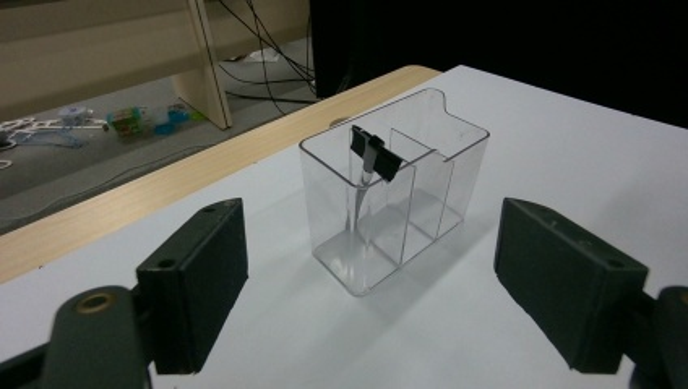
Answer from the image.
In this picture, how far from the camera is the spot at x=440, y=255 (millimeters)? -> 278
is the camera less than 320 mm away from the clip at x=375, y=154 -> yes
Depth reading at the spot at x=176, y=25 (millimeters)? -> 1337
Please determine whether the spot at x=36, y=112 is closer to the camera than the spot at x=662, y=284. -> no
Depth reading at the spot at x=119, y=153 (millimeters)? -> 1597
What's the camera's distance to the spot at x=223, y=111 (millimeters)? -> 1676
